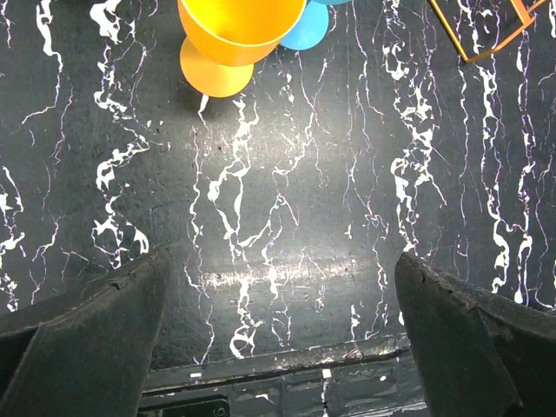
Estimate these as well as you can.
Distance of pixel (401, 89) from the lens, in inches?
Approx. 17.4 in
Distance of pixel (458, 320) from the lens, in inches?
Approx. 3.7 in
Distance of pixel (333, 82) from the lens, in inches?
Approx. 16.6 in
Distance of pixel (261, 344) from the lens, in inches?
Approx. 16.4 in
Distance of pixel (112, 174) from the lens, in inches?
Approx. 14.7 in
